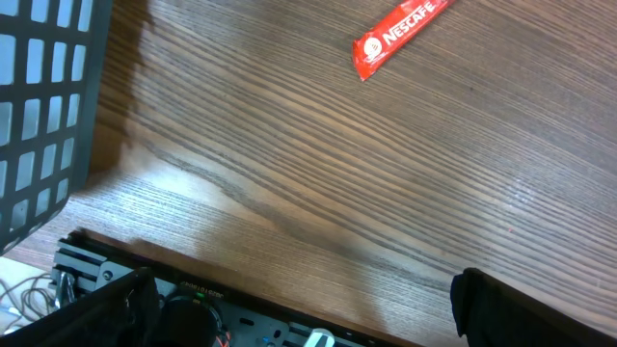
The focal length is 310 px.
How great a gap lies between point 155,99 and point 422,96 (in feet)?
0.819

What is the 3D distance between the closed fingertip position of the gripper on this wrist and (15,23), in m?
0.207

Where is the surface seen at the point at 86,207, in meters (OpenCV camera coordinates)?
(-0.232, 0.035, 0.322)

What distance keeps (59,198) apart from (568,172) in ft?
1.545

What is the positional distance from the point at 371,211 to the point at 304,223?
70mm

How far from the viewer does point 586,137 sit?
0.300m

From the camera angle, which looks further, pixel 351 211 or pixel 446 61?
pixel 351 211

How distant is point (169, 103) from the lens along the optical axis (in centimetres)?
29.3

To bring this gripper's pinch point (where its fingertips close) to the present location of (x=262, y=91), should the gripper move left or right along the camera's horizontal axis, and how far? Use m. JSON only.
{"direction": "left", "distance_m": 0.042}

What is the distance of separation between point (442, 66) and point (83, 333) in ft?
0.999

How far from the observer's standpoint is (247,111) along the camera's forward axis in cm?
29.5

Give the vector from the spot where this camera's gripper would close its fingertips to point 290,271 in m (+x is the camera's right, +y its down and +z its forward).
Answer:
(-0.020, 0.073, 0.246)

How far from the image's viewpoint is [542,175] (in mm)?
310

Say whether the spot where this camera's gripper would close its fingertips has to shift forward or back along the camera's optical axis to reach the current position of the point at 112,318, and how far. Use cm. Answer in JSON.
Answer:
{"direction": "back", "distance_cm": 2.0}

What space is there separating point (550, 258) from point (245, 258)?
1.087ft

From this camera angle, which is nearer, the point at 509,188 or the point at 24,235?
the point at 24,235

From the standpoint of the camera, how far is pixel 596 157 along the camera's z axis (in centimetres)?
30.5

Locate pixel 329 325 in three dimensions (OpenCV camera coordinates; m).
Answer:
(0.022, 0.172, 0.353)

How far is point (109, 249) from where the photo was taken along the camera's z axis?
32.8 cm

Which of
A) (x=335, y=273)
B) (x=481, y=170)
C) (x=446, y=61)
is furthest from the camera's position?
(x=335, y=273)

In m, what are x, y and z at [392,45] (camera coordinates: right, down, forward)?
(0.071, -0.110, 0.268)

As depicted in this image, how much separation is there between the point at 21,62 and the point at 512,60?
0.366 meters

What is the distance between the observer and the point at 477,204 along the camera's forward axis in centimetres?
31.9

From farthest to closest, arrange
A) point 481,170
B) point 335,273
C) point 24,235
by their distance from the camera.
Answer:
point 335,273, point 481,170, point 24,235

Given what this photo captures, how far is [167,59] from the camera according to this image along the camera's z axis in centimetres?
28.2

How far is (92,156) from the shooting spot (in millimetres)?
307

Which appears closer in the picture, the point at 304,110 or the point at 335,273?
the point at 304,110
